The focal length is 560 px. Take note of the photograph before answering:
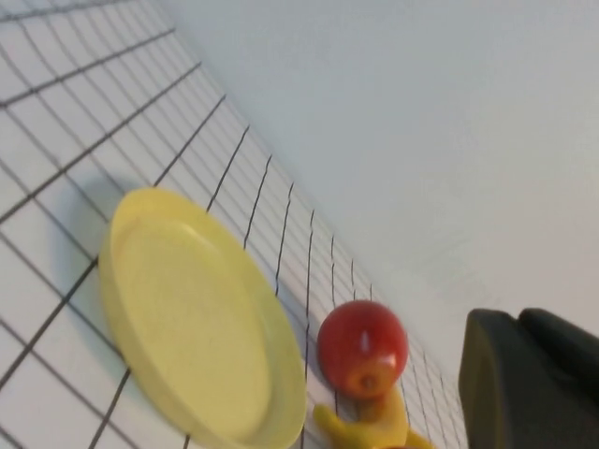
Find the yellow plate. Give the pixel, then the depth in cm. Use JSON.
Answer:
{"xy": [188, 319], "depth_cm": 36.2}

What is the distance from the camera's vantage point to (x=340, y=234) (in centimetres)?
79.3

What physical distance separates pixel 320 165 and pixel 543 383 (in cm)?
68.5

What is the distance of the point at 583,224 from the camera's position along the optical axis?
75.9 cm

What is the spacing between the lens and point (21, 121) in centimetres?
33.6

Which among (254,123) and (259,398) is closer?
(259,398)

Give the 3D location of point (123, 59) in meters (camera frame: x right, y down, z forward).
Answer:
(-0.156, -0.157, 0.514)

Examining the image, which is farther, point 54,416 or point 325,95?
point 325,95

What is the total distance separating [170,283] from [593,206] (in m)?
0.607

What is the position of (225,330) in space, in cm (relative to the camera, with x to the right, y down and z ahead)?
(-4.9, 6.8, 39.1)

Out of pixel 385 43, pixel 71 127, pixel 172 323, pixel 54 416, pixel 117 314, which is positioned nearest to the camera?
pixel 54 416

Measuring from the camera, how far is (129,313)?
1.040ft

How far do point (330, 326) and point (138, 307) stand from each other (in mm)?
207

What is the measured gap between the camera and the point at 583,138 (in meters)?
0.709

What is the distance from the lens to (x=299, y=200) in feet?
2.446

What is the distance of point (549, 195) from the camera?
744mm

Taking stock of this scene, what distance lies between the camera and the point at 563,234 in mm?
767

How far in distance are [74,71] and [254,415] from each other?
0.923 feet
